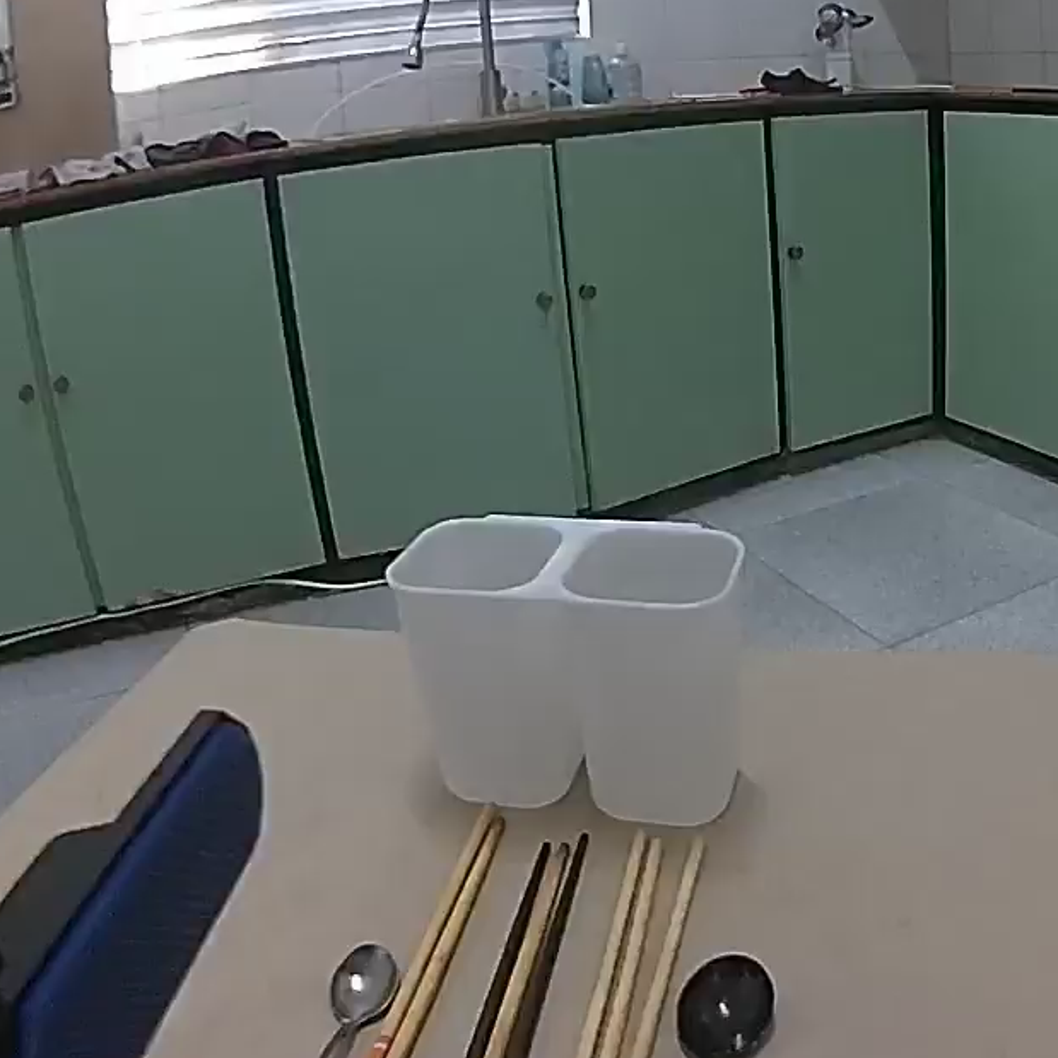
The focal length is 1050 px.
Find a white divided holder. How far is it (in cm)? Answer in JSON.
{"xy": [554, 634], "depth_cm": 43.0}
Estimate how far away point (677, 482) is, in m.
2.076
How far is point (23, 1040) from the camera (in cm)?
6.0
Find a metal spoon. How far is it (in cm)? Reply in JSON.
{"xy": [363, 981], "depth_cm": 35.8}
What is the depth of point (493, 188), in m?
1.755
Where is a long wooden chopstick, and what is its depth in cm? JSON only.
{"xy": [487, 843], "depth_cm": 44.3}
